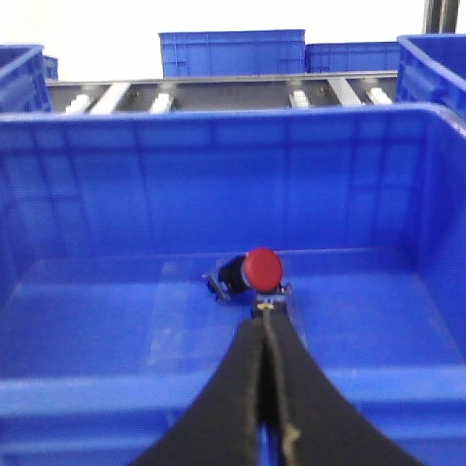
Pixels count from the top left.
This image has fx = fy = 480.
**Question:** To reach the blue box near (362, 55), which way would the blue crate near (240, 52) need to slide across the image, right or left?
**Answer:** right

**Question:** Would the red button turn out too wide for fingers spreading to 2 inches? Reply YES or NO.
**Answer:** NO

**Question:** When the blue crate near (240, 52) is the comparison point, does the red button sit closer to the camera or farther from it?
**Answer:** closer

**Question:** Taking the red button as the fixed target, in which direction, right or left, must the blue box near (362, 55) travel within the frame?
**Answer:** left

